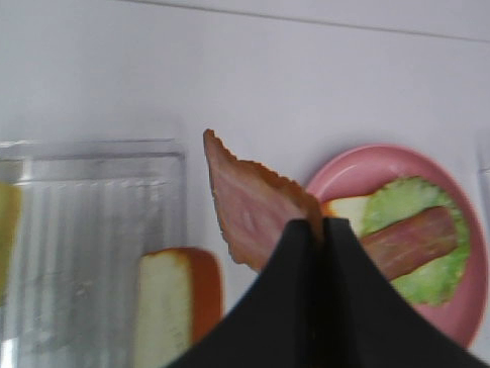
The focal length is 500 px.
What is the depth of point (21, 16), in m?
0.41
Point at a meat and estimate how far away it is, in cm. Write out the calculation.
Position in the image: (422, 237)
Opposite edges: (402, 220), (422, 264)
Size in the image = √((422 − 402)² + (264 − 220)²) = 48 px
Real size ≈ 4.3 cm
Depth = focal length × real size ÷ size in the image = 500 × 4.3 ÷ 48 = 44.8 cm
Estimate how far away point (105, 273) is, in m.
0.38
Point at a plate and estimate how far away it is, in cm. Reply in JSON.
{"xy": [362, 170], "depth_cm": 48.2}
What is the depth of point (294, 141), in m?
0.47
